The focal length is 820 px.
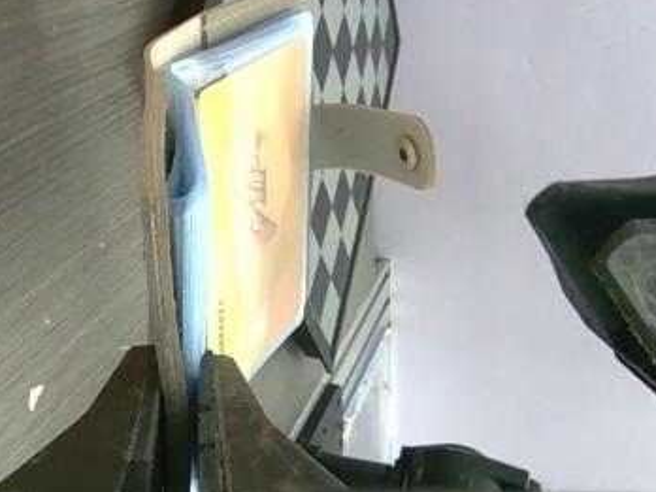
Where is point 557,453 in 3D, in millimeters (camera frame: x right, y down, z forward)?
(228, 212, 874)

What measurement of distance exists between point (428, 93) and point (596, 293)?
1.708 ft

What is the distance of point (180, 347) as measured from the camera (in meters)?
0.124

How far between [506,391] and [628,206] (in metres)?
0.637

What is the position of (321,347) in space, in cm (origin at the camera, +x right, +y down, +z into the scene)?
(-0.6, 6.9, 55.5)

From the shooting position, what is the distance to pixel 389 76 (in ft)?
2.295

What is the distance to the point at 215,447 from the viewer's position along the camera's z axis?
0.093 metres

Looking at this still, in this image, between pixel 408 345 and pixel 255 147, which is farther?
pixel 408 345

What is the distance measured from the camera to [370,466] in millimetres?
573

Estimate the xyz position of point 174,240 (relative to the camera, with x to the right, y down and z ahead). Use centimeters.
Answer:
(-2.5, -0.1, 12.8)

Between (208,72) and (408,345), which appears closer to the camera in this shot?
(208,72)

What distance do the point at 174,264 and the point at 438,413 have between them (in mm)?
798

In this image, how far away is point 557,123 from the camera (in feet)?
2.418

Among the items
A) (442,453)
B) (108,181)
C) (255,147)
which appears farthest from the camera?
(442,453)

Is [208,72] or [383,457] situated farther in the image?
[383,457]

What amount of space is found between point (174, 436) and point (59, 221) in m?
0.189

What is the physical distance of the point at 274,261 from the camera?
0.698ft

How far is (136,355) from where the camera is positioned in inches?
5.13

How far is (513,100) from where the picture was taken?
737mm

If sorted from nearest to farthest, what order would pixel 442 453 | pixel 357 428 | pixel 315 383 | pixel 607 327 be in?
pixel 607 327 → pixel 442 453 → pixel 315 383 → pixel 357 428

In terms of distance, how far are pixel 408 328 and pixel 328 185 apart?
0.350 metres

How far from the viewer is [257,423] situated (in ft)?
0.337

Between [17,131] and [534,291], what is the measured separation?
627mm
